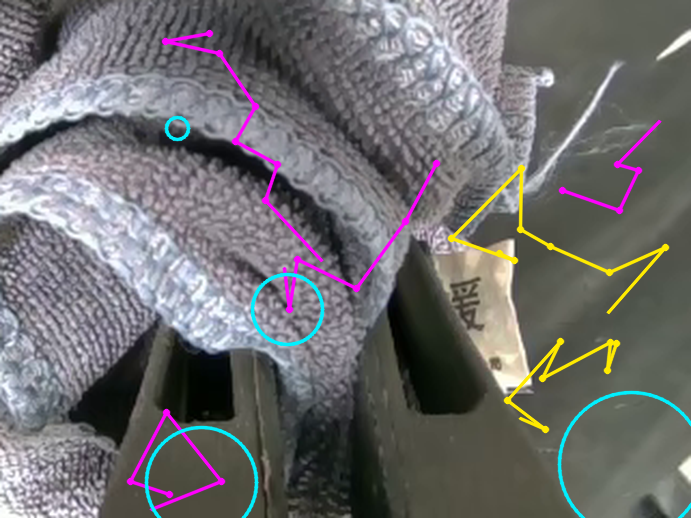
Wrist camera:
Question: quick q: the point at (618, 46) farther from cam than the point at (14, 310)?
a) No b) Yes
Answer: b)

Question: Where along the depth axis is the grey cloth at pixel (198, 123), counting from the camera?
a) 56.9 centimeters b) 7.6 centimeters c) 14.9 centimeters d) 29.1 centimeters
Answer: b)

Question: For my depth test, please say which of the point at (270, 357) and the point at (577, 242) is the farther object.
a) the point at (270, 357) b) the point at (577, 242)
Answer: b)

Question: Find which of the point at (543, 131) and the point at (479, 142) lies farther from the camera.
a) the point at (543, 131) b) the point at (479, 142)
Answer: a)

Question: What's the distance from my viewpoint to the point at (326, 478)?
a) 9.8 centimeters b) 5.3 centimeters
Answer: a)

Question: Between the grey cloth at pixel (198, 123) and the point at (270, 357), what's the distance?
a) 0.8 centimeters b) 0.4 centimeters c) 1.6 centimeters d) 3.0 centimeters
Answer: d)

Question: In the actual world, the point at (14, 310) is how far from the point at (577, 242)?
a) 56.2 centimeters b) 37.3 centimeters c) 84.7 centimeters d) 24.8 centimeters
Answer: d)

